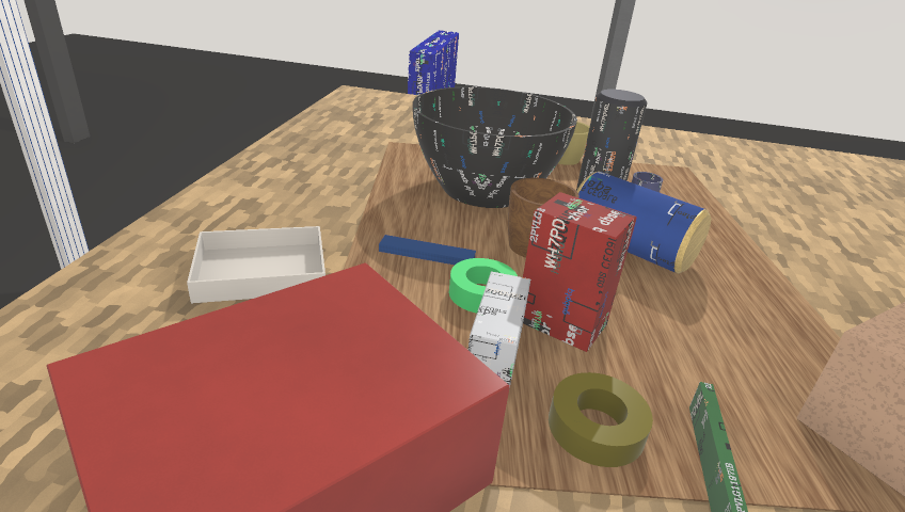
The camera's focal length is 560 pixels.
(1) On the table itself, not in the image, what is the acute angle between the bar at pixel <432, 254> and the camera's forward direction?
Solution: 81 degrees
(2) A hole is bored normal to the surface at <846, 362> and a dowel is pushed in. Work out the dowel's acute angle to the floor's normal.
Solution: 90 degrees
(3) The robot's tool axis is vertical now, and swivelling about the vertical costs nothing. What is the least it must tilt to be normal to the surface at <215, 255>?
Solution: 0 degrees
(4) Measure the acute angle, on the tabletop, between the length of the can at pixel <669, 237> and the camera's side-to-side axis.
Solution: 42 degrees
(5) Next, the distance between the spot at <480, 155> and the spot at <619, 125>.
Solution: 14.9 centimeters
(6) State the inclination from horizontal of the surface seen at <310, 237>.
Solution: 90 degrees
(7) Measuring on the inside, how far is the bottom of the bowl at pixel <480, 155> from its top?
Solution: 9.5 centimeters
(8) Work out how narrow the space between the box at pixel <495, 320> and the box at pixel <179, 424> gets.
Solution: 3.3 centimeters
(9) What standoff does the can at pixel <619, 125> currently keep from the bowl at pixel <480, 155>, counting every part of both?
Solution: 1.4 centimeters
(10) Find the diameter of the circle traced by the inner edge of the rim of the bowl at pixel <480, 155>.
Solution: 17.9 centimeters
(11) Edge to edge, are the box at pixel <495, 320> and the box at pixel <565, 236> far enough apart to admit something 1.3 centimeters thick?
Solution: no
